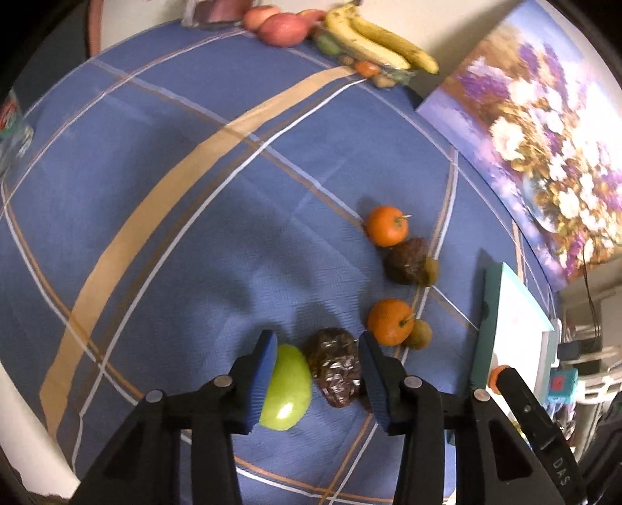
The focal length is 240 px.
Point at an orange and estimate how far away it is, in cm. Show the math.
Location: (389, 319)
Opposite edges: (390, 298), (390, 345)
Size in the image = 345 - 298 = 47 px
Physical size ~ 3.4 cm
Depth = focal length * physical size / size in the image = 240 * 3.4 / 47 = 17.4 cm
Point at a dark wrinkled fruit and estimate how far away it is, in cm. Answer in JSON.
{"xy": [333, 351], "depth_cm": 13.3}
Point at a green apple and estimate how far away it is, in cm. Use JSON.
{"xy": [288, 398], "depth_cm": 11.1}
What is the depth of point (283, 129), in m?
0.201
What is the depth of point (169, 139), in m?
0.158
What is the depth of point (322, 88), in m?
0.242
